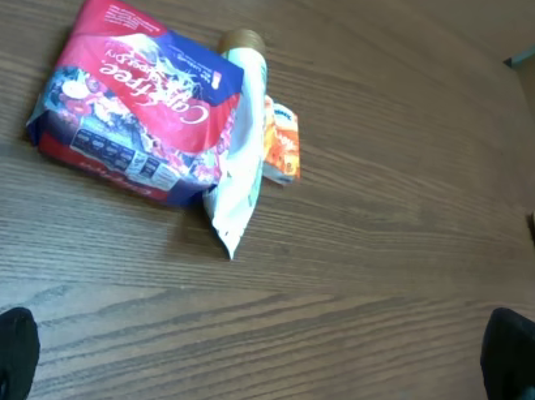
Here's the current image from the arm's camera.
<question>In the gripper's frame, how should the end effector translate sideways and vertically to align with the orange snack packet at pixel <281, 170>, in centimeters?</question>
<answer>right 2.7 centimeters, then down 9.0 centimeters</answer>
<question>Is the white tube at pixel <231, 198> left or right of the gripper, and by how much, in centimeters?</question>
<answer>left 1.6 centimeters</answer>
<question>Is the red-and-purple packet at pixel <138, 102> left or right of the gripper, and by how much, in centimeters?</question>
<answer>left 7.8 centimeters</answer>
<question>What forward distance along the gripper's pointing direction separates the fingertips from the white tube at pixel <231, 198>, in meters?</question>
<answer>approximately 0.217 meters</answer>
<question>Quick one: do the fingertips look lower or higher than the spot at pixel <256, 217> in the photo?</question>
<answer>lower</answer>
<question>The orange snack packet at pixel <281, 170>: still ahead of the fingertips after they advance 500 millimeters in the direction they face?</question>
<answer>no</answer>
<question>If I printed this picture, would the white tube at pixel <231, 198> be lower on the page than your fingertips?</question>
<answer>no</answer>
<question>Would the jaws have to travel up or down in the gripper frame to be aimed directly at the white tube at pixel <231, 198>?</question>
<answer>down</answer>
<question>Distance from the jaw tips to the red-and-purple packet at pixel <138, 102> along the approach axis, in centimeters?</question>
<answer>approximately 21.6 centimeters</answer>
